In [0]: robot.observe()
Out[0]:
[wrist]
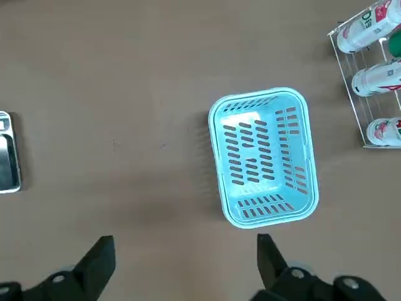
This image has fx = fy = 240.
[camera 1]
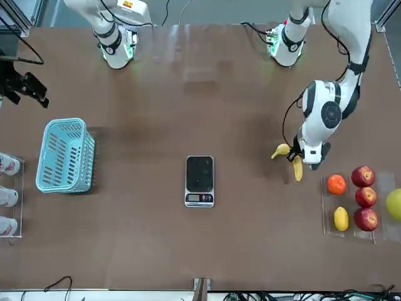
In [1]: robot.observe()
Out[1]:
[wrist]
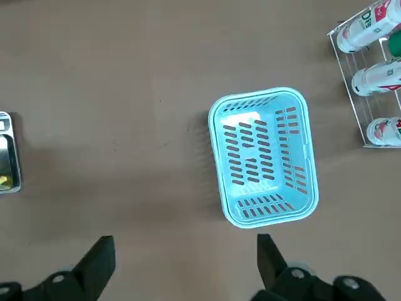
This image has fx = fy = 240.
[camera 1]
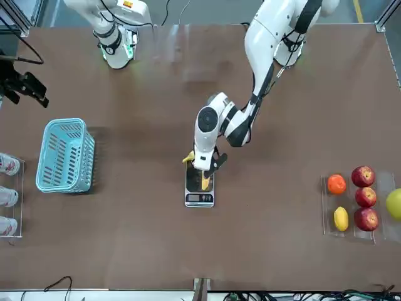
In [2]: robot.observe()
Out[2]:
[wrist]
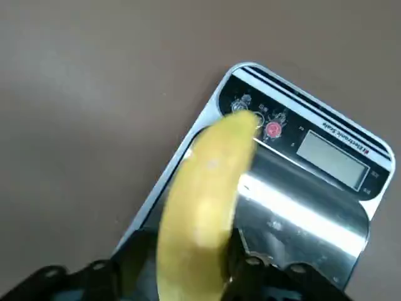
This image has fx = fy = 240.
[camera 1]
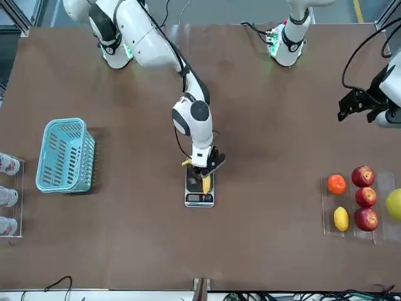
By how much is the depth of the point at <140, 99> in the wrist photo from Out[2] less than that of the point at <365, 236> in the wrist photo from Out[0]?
468 millimeters
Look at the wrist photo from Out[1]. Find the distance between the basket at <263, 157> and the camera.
about 639 millimeters
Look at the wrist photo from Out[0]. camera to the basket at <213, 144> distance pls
about 486 millimeters
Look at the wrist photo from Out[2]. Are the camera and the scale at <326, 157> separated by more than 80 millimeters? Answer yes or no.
yes
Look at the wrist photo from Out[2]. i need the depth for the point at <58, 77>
about 197 millimeters
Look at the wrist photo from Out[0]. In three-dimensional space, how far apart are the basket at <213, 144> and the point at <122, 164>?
about 277 millimeters
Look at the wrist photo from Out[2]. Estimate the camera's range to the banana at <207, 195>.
about 134 millimeters
